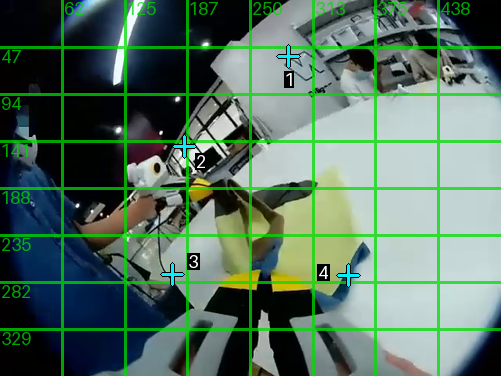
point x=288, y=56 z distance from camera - 1.9 m
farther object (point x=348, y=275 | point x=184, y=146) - point x=184, y=146
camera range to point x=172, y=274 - 0.5 m
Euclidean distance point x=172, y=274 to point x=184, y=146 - 5.6 m
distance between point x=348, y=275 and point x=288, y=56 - 3.0 m
